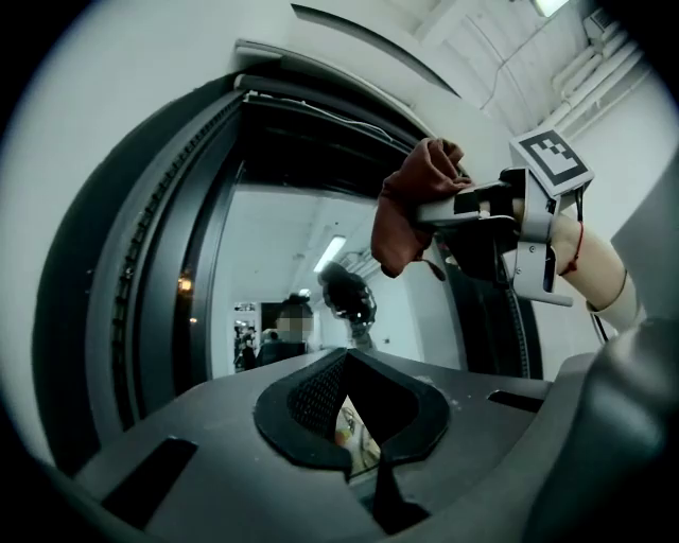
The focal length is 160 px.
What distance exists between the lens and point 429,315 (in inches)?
23.93

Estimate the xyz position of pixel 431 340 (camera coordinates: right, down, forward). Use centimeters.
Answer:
(36.2, 29.0, 58.8)

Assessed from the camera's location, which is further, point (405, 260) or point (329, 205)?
point (329, 205)

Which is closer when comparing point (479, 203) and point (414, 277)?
point (479, 203)

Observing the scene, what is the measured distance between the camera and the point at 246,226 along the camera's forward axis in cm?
204.4

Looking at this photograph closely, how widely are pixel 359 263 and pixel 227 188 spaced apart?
2.963 m

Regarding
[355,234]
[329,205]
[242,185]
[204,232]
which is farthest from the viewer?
[355,234]

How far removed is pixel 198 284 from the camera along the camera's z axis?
184 mm

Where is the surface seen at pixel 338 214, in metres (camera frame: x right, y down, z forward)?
(-0.067, -0.772, 2.117)

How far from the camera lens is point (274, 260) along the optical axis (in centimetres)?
294.1

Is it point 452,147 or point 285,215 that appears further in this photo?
point 285,215

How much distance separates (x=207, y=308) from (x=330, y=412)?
250mm

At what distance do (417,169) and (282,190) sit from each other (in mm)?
460

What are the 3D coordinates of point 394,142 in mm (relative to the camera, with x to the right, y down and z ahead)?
(125, -321, 327)

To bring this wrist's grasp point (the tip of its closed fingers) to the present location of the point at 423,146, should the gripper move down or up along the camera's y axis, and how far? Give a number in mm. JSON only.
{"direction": "up", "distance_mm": 170}

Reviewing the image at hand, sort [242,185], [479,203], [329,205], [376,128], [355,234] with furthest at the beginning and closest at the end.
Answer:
[355,234] → [329,205] → [242,185] → [376,128] → [479,203]

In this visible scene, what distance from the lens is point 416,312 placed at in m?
0.699

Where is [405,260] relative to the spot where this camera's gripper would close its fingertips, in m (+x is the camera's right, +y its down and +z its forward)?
(0.058, -0.065, 0.055)

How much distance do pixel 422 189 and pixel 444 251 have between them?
0.477 m

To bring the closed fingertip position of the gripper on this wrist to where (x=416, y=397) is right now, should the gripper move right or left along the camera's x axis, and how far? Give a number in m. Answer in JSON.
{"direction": "right", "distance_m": 0.022}

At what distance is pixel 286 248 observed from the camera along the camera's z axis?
2.657 m

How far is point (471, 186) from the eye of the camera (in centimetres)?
12.3

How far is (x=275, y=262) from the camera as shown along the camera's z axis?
3008mm

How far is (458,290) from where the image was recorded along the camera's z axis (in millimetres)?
464

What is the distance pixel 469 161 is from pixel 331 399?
784mm

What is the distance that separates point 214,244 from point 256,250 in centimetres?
270.4

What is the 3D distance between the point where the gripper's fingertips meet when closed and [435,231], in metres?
0.148
